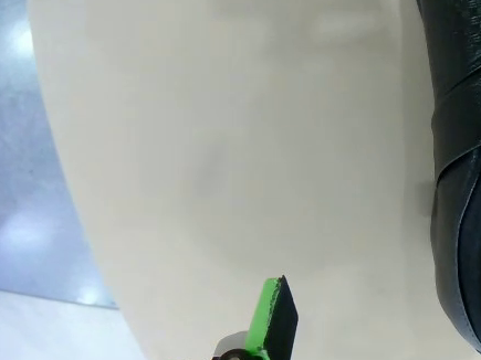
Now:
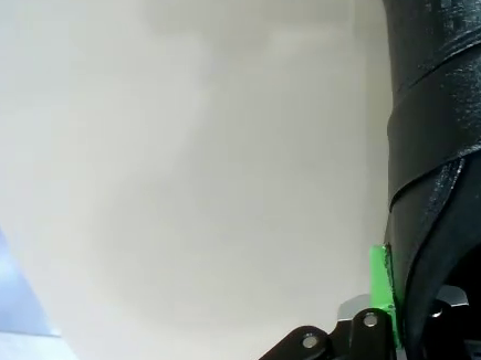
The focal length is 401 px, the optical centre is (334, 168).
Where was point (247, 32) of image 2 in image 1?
[306, 27]
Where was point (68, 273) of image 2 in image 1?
[129, 221]
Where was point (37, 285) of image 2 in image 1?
[97, 232]
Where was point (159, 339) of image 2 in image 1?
[204, 287]
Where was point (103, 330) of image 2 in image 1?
[153, 277]
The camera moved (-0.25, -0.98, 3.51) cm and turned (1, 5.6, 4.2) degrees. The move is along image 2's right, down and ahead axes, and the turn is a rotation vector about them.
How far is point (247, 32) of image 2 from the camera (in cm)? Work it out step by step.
Match in image 1: (306, 27)
Lens distortion: too large to triangulate
Estimated depth ≈ 14.8 cm
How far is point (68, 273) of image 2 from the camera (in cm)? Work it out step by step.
Match in image 1: (129, 221)
Lens distortion: too large to triangulate
Estimated depth ≈ 18.6 cm
